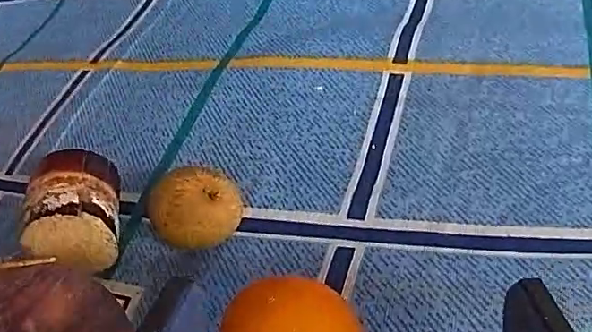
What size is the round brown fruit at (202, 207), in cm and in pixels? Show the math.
Real span ≈ 2.9 cm
Opposite edges: (147, 207), (243, 207)
Span in the image = 243 - 147 = 96 px
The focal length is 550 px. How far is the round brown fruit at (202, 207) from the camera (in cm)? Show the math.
Depth = focal length * real span / span in the image = 550 * 2.9 / 96 = 16.6 cm
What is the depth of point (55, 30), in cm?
29.5
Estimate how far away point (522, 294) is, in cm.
9.7
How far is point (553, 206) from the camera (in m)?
0.158
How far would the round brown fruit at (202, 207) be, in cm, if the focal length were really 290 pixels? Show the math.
Depth = focal length * real span / span in the image = 290 * 2.9 / 96 = 8.8 cm
